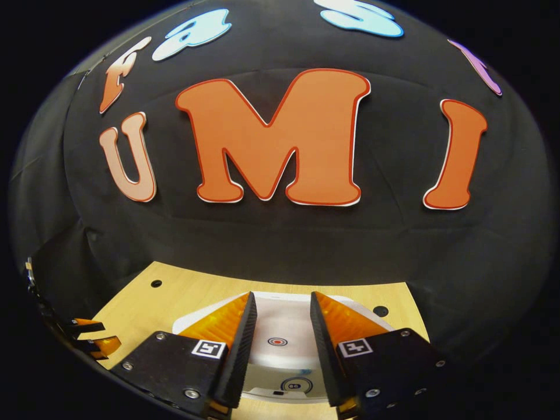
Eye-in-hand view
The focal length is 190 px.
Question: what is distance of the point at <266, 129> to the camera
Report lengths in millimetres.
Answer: about 280 millimetres

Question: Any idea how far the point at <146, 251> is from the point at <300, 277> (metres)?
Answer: about 0.612 metres

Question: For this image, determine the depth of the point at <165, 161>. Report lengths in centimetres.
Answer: about 34.9 centimetres

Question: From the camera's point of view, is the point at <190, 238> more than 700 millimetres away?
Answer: no

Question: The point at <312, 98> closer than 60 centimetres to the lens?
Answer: yes

